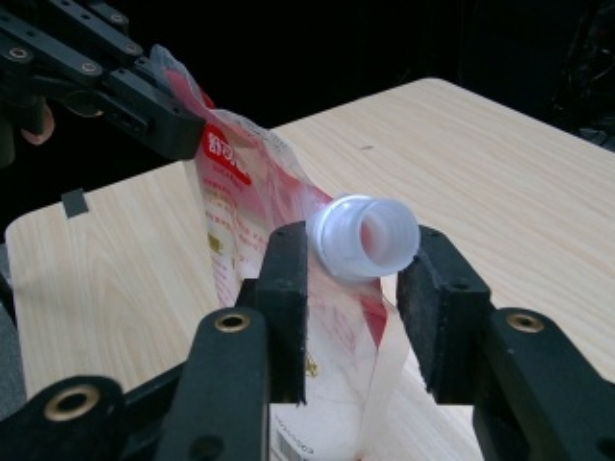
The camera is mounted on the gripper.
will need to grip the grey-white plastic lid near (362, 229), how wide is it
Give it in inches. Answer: 0.7 in
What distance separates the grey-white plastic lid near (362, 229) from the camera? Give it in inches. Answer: 3.2 in
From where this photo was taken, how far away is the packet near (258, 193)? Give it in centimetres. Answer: 15.8 cm
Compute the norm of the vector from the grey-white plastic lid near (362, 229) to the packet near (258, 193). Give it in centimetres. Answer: 8.4 cm
